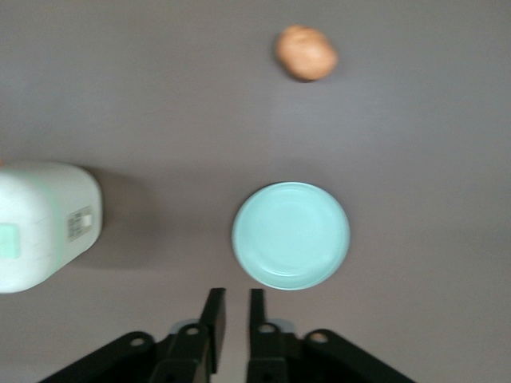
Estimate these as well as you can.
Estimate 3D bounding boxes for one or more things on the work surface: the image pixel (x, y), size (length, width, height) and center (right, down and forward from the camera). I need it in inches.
1. brown potato: [305, 52]; [3.7, 2.8, 1.9]; [3.1, -8.6, 19.3] in

